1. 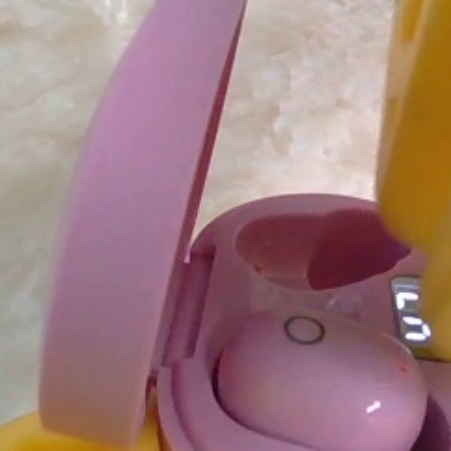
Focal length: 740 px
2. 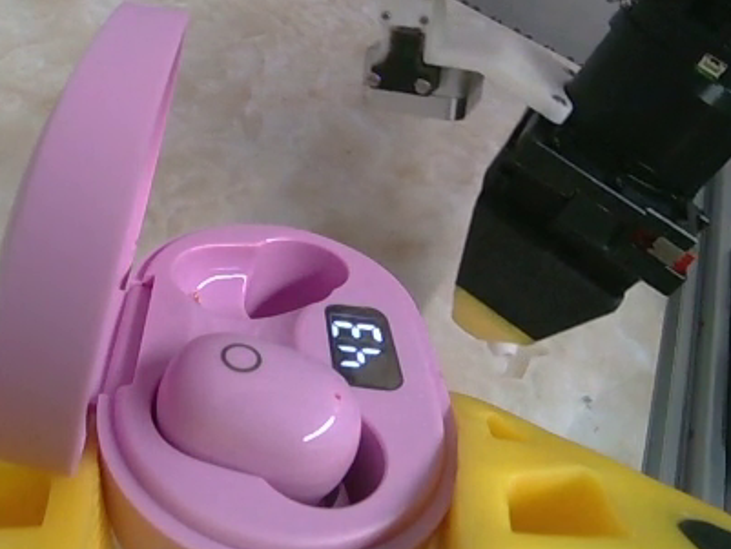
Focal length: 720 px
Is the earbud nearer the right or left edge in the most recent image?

left

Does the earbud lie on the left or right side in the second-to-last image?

right

